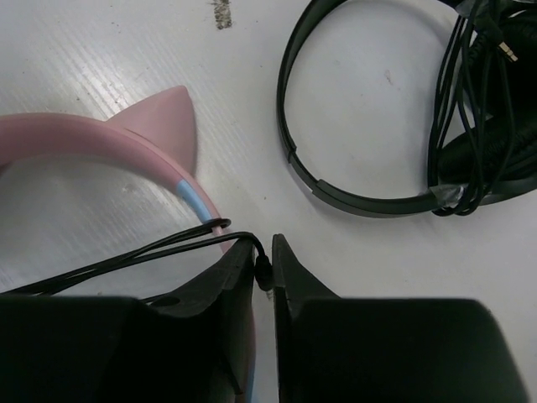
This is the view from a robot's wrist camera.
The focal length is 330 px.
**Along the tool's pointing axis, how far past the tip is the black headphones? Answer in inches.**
1.4 inches

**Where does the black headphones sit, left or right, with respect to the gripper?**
right

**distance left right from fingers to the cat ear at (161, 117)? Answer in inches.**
left: 2.1 inches

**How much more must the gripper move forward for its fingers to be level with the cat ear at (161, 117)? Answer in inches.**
2.2 inches

